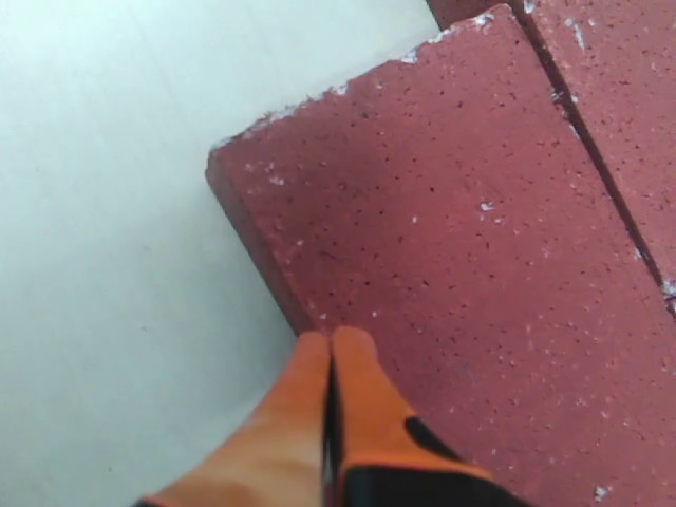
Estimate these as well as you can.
The depth of the spot at pixel (533, 90) is 18.4 cm.
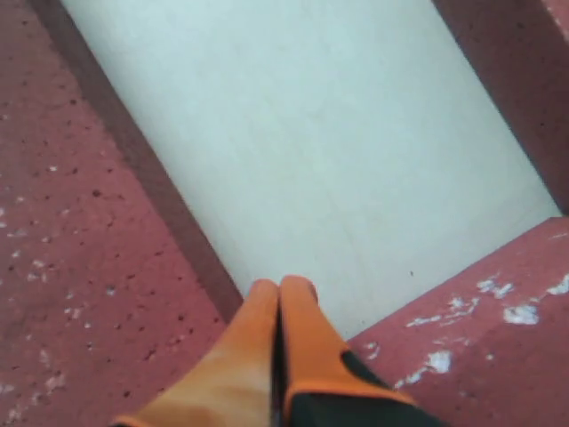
The depth of the spot at pixel (192, 383) is 6.9 cm.
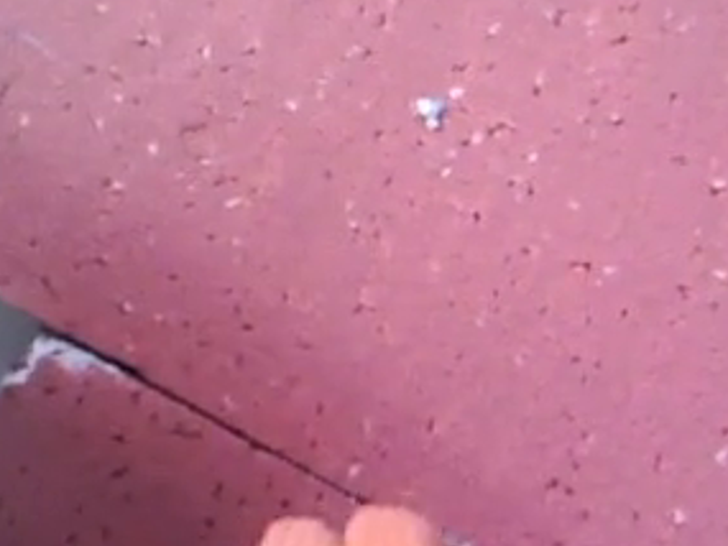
The depth of the spot at pixel (361, 299) is 19.4 cm.
